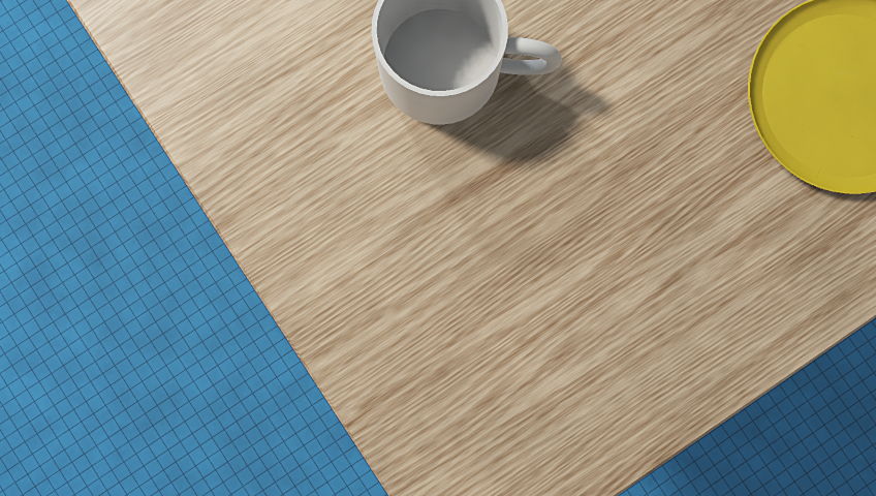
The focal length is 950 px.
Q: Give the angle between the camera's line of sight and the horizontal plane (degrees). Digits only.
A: 85
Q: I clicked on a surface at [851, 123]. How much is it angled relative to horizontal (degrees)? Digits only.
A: 0
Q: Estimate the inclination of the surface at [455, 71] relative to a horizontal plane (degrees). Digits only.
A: 0
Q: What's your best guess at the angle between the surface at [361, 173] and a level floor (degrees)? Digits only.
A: 0
